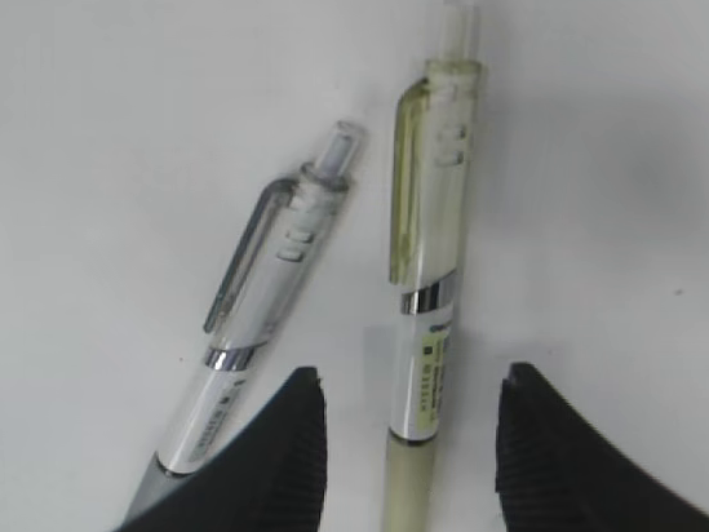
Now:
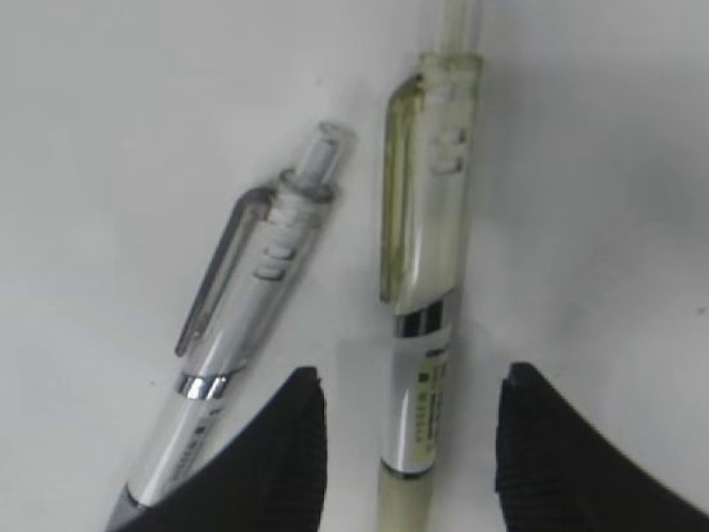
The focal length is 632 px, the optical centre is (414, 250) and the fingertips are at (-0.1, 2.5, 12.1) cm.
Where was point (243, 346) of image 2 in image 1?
[266, 322]
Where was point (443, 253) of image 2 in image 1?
[445, 238]
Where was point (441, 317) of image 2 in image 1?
[443, 295]
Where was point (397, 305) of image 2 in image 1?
[404, 285]
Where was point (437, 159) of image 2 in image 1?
[440, 152]
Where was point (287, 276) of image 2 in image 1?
[306, 258]
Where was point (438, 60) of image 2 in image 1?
[442, 65]
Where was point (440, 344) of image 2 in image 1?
[443, 320]
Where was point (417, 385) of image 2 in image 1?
[422, 358]
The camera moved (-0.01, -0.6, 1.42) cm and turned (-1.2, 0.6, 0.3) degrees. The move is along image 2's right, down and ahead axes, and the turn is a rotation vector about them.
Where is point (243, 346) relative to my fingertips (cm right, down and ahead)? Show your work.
In image 1: (266, 322)
Lens distortion: small
Corrected for the turn = (266, 322) rotated by (1.2, -0.6, -0.3) degrees = (260, 310)
Disparity in y = 310 - 346 = -36 px
Pixels from centre = 310 - 250 = 60 px
Depth = (focal length × move down - pixels from centre × move ahead) / disparity = (632 × (-0.6) - 60 × 1.42) / (-36) = (-379.2 - 85.2) / (-36) = -464.4 / (-36) = 12.9 cm
Right of the camera = (x - centre x) × depth / focal length = (243 - 414) × 12.9 / 632 = -3.5 cm
Down from the camera = (y - centre y) × depth / focal length = (346 - 250) × 12.9 / 632 = 2.0 cm
From the fingertips = (right, down, depth) - fingertips = (-3.5, 2.0, 12.9) - (-0.1, 2.5, 12.1) = (-3.4, -0.5, 0.8) cm
Between the fingers? maybe
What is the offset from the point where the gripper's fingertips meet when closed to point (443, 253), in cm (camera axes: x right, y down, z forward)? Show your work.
In image 1: (445, 238)
Lens distortion: small
Corrected for the turn = (445, 238) rotated by (1.2, -0.6, -0.3) degrees = (438, 225)
Disparity in y = 225 - 253 = -28 px
Pixels from centre = 225 - 250 = -25 px
Depth = (focal length × move down - pixels from centre × move ahead) / disparity = (632 × (-0.6) - (-25) × 1.42) / (-28) = (-379.2 - (-35.5)) / (-28) = -343.7 / (-28) = 12.3 cm
Right of the camera = (x - centre x) × depth / focal length = (443 - 414) × 12.3 / 632 = 0.6 cm
Down from the camera = (y - centre y) × depth / focal length = (253 - 250) × 12.3 / 632 = 0.1 cm
From the fingertips = (right, down, depth) - fingertips = (0.6, 0.1, 12.3) - (-0.1, 2.5, 12.1) = (0.7, -2.4, 0.2) cm
Between the fingers? no
